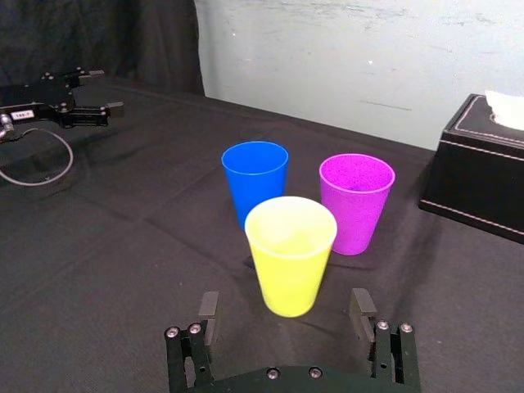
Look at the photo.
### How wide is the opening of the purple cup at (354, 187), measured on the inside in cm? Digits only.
6

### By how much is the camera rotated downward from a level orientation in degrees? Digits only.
36

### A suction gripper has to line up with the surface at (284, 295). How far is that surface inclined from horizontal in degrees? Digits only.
81

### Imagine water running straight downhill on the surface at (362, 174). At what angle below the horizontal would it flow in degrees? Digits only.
86

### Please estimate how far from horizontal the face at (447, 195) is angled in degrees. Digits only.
88

